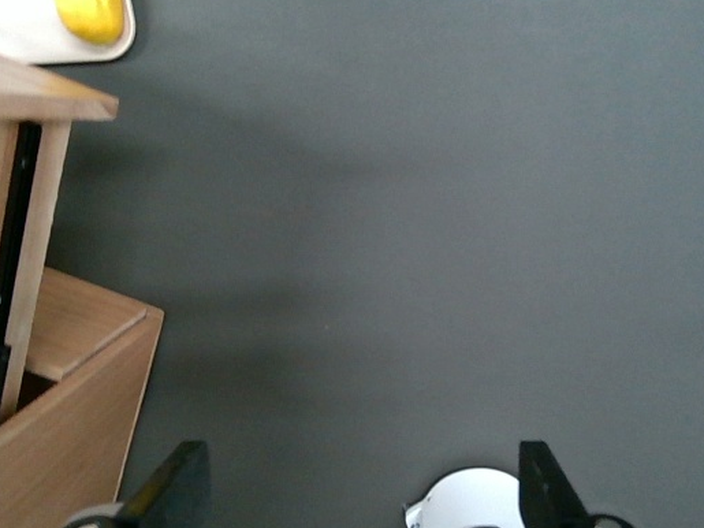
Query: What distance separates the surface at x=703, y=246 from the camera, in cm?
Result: 54
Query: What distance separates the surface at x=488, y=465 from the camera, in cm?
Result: 65
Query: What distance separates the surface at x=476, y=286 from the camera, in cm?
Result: 58
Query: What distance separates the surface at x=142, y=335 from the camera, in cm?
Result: 58
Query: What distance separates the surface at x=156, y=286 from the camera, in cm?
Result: 62
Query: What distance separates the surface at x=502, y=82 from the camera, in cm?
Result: 51
